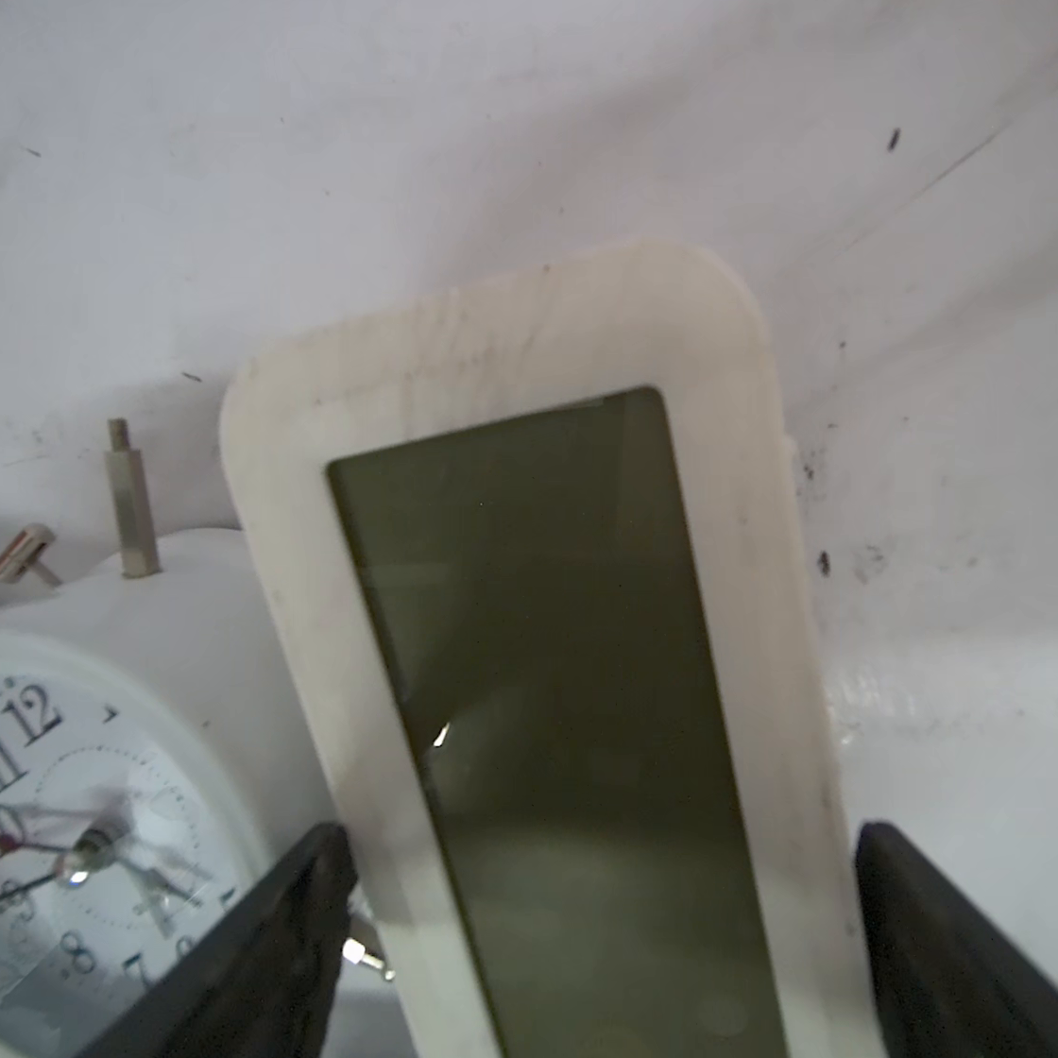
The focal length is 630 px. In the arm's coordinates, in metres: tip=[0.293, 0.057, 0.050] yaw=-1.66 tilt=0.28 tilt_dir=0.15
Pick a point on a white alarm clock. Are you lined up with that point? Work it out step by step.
White alarm clock: at (77, 766)
Going straight down, the gripper lands at: (606, 866)
Offset right in the picture ≈ -0.091 m
Offset up in the picture ≈ 0.006 m
Picture right, in the arm's axes = (cos(yaw), sin(yaw)) = (cos(-1.66), sin(-1.66)) = (-0.089, -0.996)
Picture up, in the arm's axes = (-sin(yaw), cos(yaw)) = (0.996, -0.089)
Move = offset right * picture right + offset up * picture up = -0.091 * (-0.089, -0.996) + 0.006 * (0.996, -0.089) = (0.014, 0.090) m
New position = tip + move = (0.293, 0.057) + (0.014, 0.090) = (0.307, 0.147) m
Length of the move = sqrt(0.014^2 + 0.090^2) = 0.091 m
Lined up (within 0.02 m)? 0.091 >= 0.02, so no
